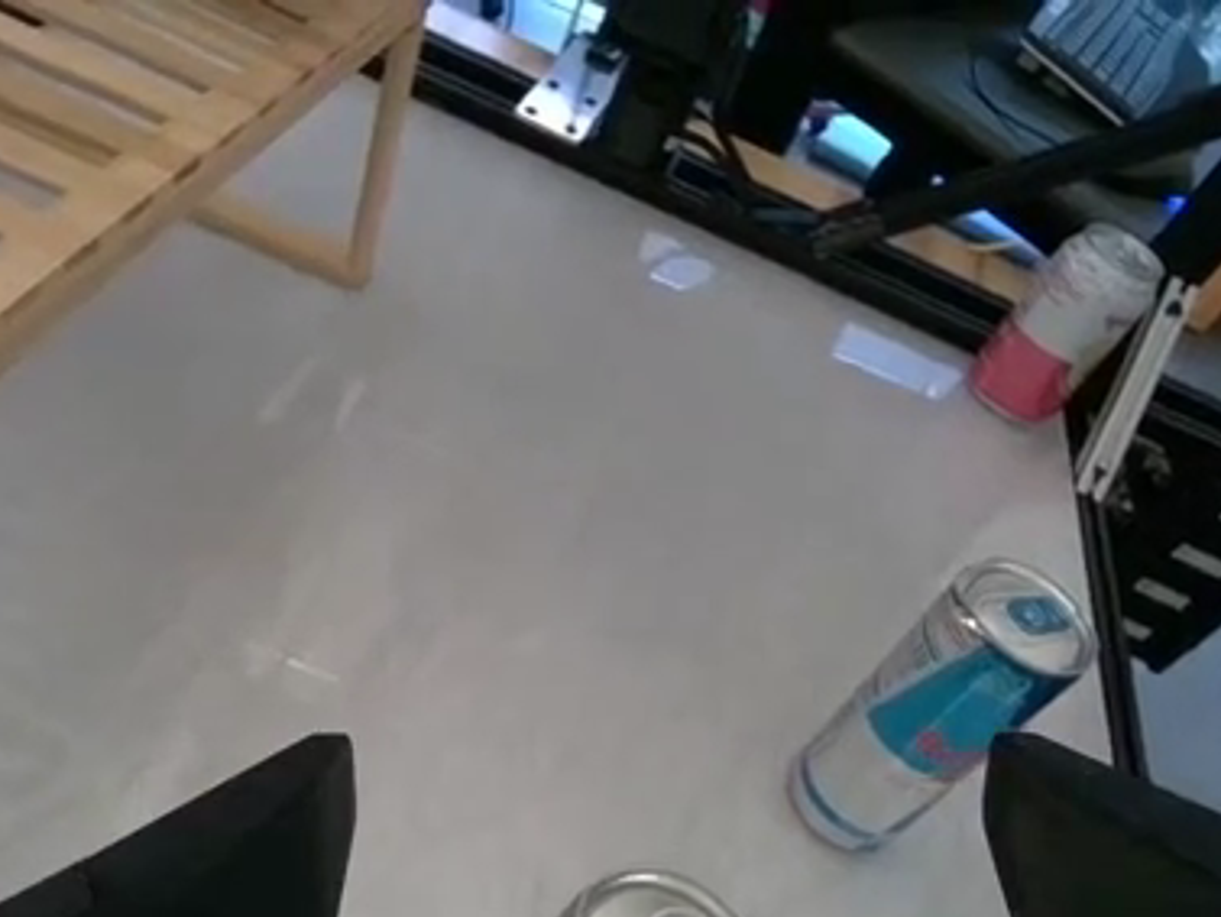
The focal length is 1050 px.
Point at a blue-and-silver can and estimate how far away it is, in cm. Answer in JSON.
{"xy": [995, 649], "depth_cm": 34.7}
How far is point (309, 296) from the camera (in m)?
0.554
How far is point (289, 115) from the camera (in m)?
0.360
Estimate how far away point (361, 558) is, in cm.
45.4
